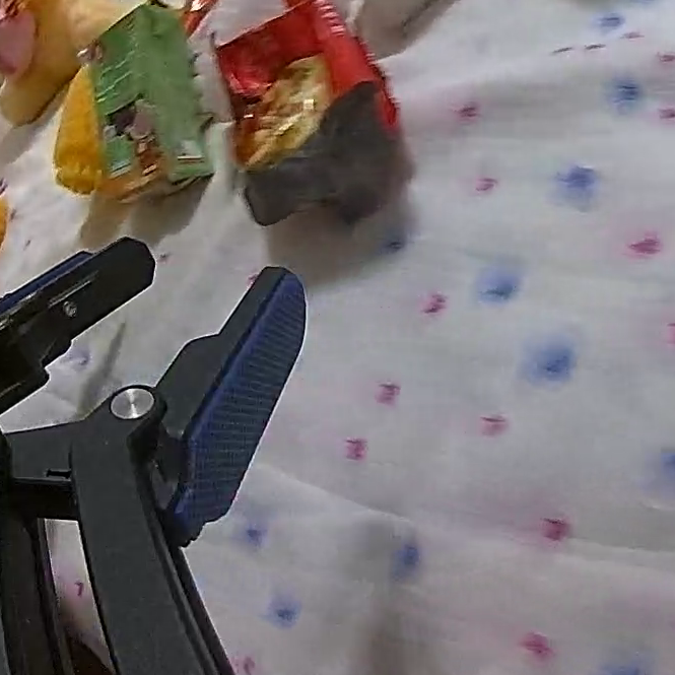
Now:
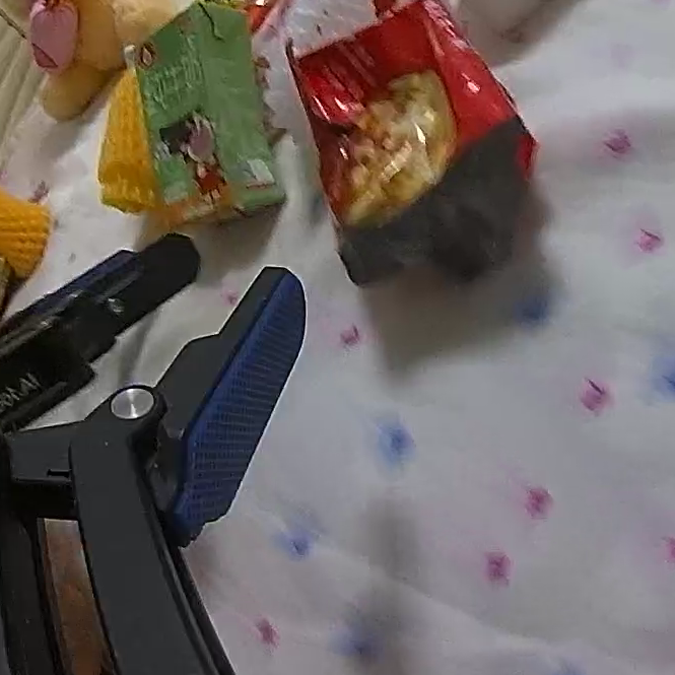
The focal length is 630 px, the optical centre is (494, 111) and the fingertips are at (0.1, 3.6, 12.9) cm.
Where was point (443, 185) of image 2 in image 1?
[320, 138]
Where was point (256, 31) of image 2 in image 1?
[191, 33]
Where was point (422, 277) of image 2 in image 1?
[315, 220]
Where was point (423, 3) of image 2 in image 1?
out of view
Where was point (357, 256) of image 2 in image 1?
[261, 202]
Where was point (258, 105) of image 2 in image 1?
[191, 93]
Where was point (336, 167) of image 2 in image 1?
[242, 128]
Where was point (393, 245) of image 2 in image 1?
[288, 192]
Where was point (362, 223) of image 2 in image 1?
[256, 168]
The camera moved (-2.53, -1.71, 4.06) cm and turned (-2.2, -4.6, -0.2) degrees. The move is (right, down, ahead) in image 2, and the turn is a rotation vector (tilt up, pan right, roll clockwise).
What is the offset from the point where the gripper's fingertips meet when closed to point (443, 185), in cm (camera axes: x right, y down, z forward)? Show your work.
Same point in image 1: (320, 138)
Lens distortion: small
Without the rotation = (320, 138) rotated by (2.2, 4.6, 0.2) degrees = (373, 113)
Disparity in y = 113 − 185 = -72 px
Pixels from centre = 113 − 111 = 2 px
Depth = (focal length × move down − pixels from centre × move ahead) / disparity = (630 × (-1.71) − 2 × 4.06) / (-72) = (-1077.3 − 8.12) / (-72) = -1085.42 / (-72) = 15.1 cm
Right of the camera = (x − centre x) × depth / focal length = (443 − 494) × 15.1 / 630 = -1.2 cm
Down from the camera = (y − centre y) × depth / focal length = (185 − 111) × 15.1 / 630 = 1.8 cm
From the fingertips = (right, down, depth) − fingertips = (-1.2, 1.8, 15.1) − (0.1, 3.6, 12.9) = (-1.3, -1.8, 2.2) cm
Between the fingers? no
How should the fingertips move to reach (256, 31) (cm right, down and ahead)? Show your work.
Same point in image 1: (191, 33)
Lens distortion: too large to triangulate
Depth ≈ 26.9 cm
Right of the camera ≈ -10.8 cm
Down from the camera ≈ -3.6 cm
From the fingertips = (right, down, depth) − fingertips = (-10.8, -3.6, 26.9) − (0.1, 3.6, 12.9) = (-10.9, -7.2, 14.0) cm
Between the fingers? no
